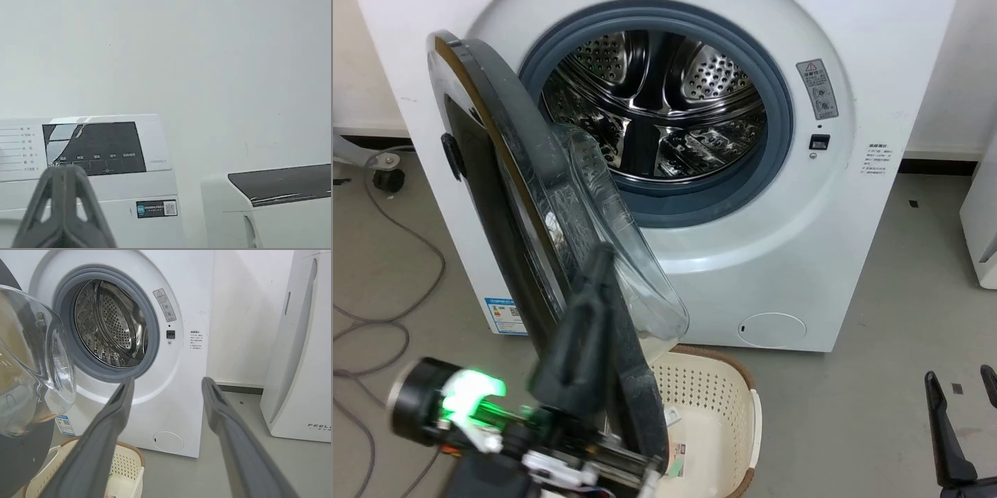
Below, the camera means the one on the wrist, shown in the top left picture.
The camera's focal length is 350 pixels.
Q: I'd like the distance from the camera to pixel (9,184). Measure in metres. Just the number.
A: 0.44
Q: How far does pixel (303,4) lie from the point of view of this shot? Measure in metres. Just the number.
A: 1.40
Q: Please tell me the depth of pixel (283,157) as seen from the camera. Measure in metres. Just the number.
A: 1.24
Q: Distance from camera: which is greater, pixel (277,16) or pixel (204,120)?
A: pixel (277,16)
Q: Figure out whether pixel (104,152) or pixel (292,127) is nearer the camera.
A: pixel (104,152)
